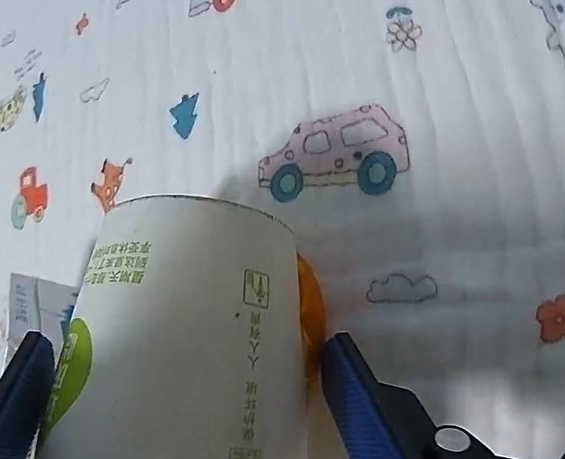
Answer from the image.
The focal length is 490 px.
Find the depth of the spot at 51,103. (in m) Answer: 0.254
Find the depth of the spot at 561,285. (in m) Answer: 0.110
Find the depth of the spot at 144,1. (in m) Answer: 0.215
Find the depth of the spot at 290,437. (in m) Answer: 0.100
Find the depth of the spot at 272,40. (in m) Answer: 0.170
Find the depth of the spot at 150,371. (in m) Answer: 0.091
